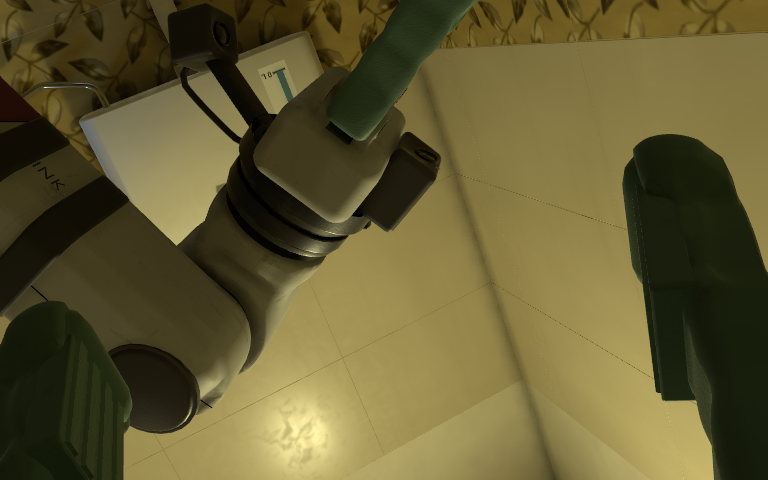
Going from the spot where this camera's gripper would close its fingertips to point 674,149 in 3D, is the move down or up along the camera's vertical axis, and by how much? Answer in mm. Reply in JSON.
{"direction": "up", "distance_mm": 23}

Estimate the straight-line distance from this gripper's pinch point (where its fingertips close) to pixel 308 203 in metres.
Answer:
0.154

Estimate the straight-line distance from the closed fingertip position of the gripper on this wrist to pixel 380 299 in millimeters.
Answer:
1405

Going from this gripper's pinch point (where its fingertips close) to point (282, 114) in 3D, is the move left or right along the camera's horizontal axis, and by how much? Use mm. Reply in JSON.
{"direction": "left", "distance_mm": 35}

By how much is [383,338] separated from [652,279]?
1481 mm

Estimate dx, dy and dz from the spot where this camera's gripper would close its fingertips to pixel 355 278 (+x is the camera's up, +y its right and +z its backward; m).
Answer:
(-0.074, -0.056, -1.368)

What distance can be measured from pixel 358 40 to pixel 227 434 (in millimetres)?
861

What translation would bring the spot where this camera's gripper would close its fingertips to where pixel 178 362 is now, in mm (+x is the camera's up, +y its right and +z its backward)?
(-40, -76, -141)

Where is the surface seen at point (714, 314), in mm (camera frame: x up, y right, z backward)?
(-9, 41, -88)

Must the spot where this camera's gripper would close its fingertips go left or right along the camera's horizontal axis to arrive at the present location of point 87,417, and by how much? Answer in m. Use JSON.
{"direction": "left", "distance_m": 0.044}

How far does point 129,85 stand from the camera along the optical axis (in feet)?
4.157

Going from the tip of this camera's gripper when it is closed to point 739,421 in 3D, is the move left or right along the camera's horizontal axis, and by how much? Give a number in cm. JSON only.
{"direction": "right", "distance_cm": 4.2}

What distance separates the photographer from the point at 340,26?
1.370 meters

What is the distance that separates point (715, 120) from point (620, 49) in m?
0.154

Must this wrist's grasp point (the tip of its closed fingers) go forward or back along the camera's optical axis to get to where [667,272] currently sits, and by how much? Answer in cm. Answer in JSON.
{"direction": "back", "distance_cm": 4.0}

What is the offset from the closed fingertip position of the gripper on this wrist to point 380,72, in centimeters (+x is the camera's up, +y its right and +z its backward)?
(6.8, 0.3, -11.6)

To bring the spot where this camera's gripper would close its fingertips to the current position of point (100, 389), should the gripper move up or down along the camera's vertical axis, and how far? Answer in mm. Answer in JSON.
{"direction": "down", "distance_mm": 19}

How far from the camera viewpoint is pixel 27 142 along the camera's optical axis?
0.275 m

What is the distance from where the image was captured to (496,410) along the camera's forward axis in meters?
1.710

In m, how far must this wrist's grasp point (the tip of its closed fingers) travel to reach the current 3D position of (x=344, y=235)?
0.194
